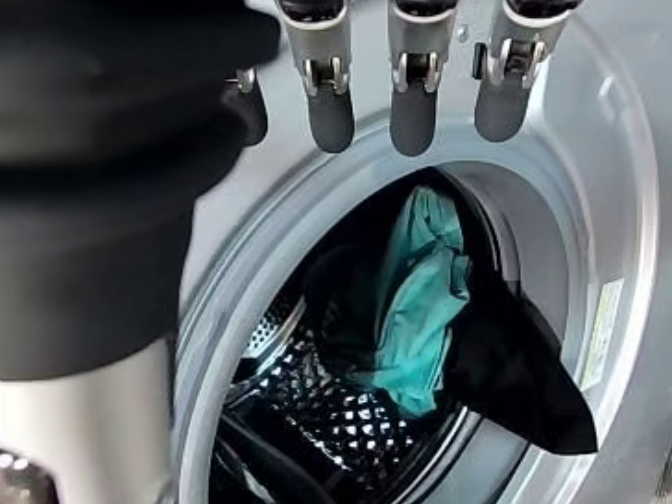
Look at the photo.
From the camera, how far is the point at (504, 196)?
38.4 centimeters

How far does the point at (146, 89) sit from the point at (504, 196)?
35.3 centimeters

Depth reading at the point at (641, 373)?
51.3 centimeters

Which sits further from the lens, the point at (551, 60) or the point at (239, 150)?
the point at (551, 60)

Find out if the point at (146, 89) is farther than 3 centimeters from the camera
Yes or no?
yes

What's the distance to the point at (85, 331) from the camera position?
6.8 centimeters

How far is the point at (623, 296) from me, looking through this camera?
45.9 centimeters

